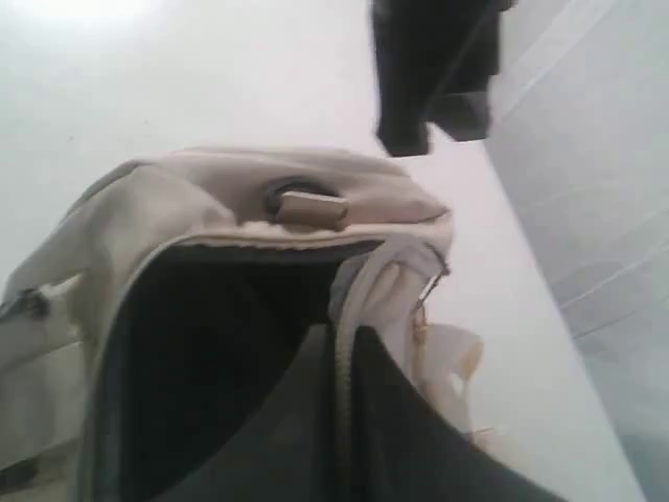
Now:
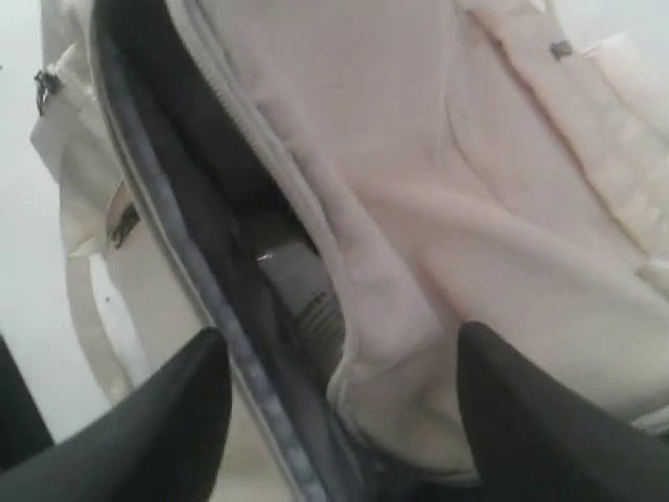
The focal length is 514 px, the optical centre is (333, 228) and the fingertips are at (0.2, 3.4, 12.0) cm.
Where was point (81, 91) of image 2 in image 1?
[67, 329]
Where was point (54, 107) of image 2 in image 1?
[21, 328]
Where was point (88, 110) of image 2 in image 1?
[65, 351]
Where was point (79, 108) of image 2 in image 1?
[57, 345]
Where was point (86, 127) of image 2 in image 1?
[47, 370]
